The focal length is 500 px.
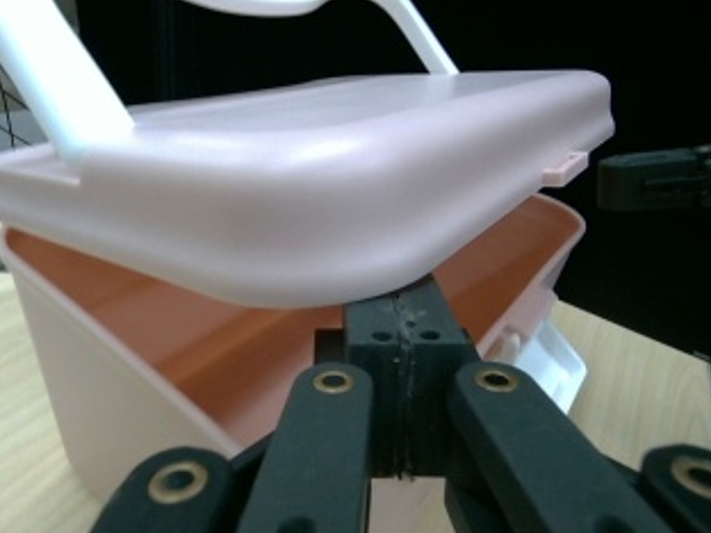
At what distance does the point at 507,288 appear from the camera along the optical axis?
0.922 ft

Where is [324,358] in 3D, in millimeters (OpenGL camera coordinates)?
(-5, -16, -84)

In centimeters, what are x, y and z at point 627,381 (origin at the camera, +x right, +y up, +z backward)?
(19.0, -8.0, -34.8)

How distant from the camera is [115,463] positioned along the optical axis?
0.17 meters

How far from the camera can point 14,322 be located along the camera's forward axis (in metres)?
0.30

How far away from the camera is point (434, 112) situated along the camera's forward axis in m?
0.11

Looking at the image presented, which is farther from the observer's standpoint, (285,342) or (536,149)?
(285,342)

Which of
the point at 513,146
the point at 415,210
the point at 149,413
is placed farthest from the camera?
the point at 513,146

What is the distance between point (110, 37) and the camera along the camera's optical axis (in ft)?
3.91

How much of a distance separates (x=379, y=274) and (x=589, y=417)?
283 mm

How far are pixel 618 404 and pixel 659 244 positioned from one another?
52.7 centimetres

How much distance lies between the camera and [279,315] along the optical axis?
1.115ft

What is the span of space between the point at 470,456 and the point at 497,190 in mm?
79

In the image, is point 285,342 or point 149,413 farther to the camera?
point 285,342

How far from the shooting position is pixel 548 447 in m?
0.06

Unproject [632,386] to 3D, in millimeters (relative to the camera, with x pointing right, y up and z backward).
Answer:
(192, -83, -346)

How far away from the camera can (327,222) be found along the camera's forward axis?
82mm

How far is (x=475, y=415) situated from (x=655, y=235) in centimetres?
81.9

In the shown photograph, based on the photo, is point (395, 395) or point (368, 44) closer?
point (395, 395)

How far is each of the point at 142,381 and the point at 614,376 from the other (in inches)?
13.30

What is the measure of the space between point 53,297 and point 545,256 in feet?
0.73

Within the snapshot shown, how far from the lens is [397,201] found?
0.294 ft

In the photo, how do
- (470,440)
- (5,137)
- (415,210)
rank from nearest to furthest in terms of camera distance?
1. (470,440)
2. (415,210)
3. (5,137)
